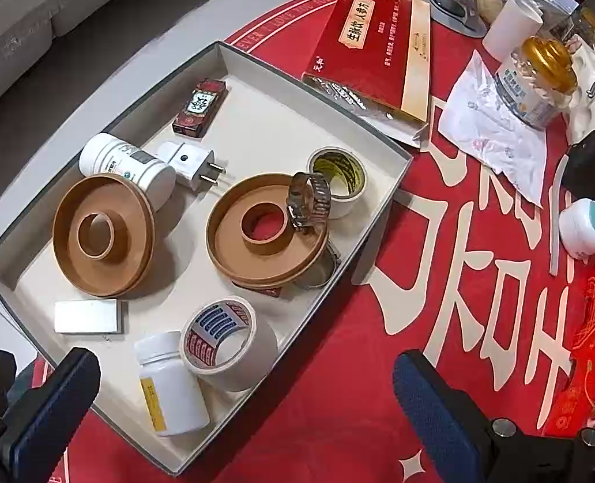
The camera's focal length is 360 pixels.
**Question:** Find the distance between the red tablecloth at pixel (328, 460) and the camera.
**Answer:** 8.5 inches

**Question:** Please report the distance between the lens and the plug adapter at pixel (187, 162).
**Answer:** 9.8 inches

**Question:** distance camera the surface at (52, 94)
**Answer:** 29.6 inches

**Question:** Compute the norm of the vector from the plug adapter at pixel (187, 162) to the surface at (388, 415).
**Answer:** 9.4 inches

